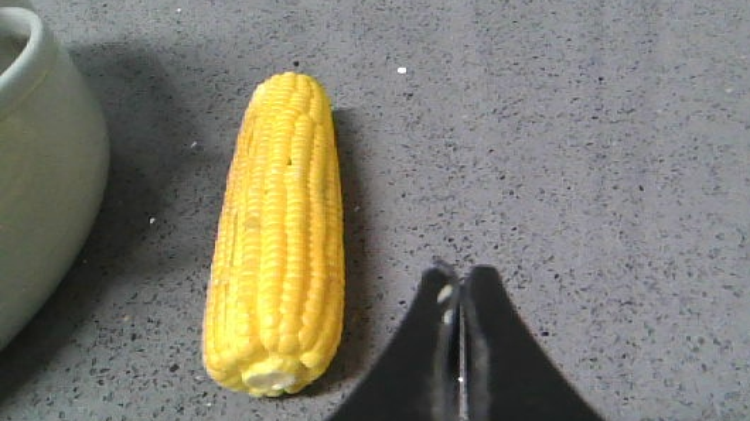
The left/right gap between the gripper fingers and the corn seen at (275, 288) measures 0.064 meters left.
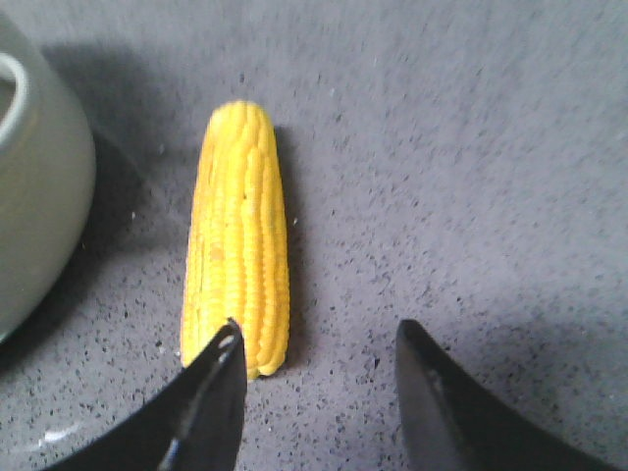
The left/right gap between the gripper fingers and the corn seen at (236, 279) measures 0.036 meters left.
